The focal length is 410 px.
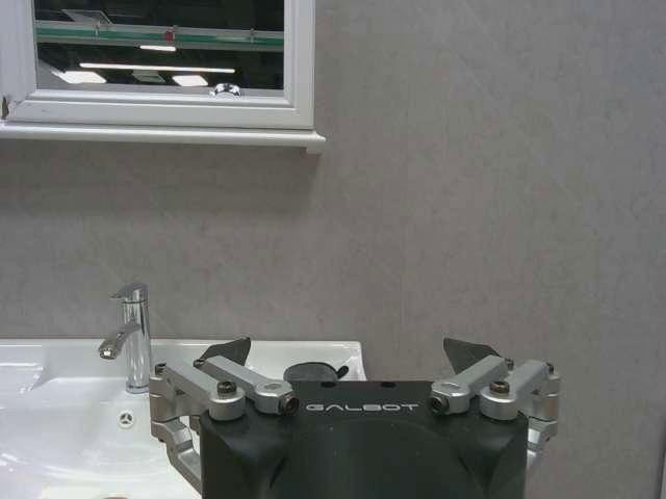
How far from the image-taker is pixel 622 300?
2.770ft

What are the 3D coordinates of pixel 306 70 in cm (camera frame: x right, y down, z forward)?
(-3.3, -29.2, 64.6)

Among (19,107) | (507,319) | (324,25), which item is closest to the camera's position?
(19,107)

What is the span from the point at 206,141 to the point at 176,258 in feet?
0.812

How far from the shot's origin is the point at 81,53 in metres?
0.658

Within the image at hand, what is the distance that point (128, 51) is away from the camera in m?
0.665

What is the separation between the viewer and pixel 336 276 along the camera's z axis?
80.7 centimetres

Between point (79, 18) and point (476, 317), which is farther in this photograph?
point (476, 317)

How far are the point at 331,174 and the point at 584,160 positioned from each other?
0.511 meters

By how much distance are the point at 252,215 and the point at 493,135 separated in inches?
19.58

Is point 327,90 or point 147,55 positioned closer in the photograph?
point 147,55

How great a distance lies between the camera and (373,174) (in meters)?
0.787

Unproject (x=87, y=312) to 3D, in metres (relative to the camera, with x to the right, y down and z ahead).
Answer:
(-0.466, 0.117, 0.785)

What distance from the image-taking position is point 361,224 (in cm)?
79.8

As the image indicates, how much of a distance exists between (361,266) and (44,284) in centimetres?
61.4

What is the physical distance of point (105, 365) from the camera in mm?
769

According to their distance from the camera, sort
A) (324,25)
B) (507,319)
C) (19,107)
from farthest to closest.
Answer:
(507,319) > (324,25) > (19,107)

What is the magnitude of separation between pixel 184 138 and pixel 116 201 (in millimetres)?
221

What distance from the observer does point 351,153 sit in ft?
2.559

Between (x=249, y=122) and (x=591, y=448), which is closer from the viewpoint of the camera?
(x=249, y=122)

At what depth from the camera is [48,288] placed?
0.775m

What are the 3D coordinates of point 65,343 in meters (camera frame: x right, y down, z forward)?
(-0.502, 0.175, 0.770)

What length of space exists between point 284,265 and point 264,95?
0.314m
